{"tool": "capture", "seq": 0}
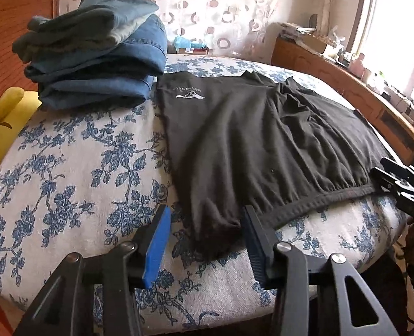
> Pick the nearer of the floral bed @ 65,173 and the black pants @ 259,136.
floral bed
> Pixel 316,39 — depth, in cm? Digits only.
129.6
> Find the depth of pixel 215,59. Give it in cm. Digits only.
39.5
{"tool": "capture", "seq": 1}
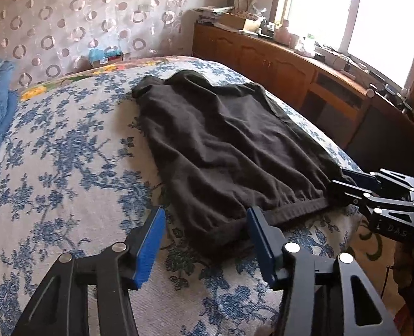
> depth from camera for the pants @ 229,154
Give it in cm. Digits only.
17.4
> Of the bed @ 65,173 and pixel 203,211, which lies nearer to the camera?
pixel 203,211
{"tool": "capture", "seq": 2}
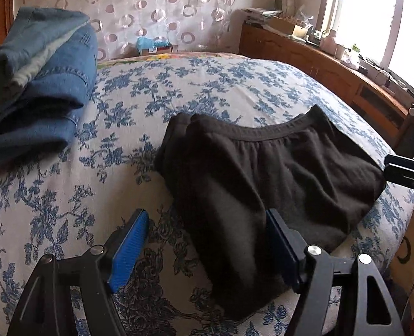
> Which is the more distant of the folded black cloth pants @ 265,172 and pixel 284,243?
folded black cloth pants @ 265,172
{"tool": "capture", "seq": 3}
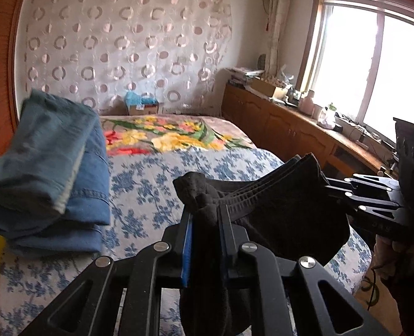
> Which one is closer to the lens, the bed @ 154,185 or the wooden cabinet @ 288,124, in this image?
bed
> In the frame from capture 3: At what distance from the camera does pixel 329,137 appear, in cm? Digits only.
119.2
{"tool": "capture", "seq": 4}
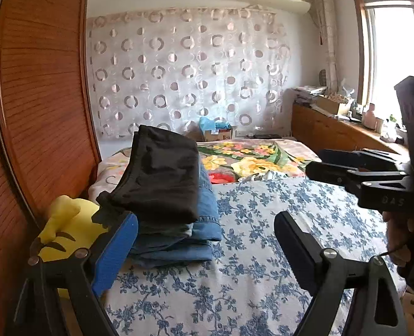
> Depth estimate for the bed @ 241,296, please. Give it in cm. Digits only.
24.7
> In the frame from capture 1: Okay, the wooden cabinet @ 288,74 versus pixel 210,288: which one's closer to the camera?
pixel 210,288
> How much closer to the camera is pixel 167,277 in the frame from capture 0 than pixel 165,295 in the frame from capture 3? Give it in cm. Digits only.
9.2
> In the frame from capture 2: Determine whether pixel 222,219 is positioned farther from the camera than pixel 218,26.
No.
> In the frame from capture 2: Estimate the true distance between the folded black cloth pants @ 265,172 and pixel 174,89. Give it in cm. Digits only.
19.0
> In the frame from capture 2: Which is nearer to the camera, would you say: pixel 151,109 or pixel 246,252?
pixel 246,252
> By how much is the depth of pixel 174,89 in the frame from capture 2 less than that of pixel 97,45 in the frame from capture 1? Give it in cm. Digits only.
109.1
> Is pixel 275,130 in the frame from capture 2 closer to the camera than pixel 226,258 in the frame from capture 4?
Yes.
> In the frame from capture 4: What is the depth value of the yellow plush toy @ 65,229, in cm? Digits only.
42.0
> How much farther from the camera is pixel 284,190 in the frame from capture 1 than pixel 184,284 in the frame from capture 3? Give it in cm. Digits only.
8.9
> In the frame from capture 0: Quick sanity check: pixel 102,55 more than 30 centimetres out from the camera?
No.
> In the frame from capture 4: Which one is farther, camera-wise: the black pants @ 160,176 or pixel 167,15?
pixel 167,15
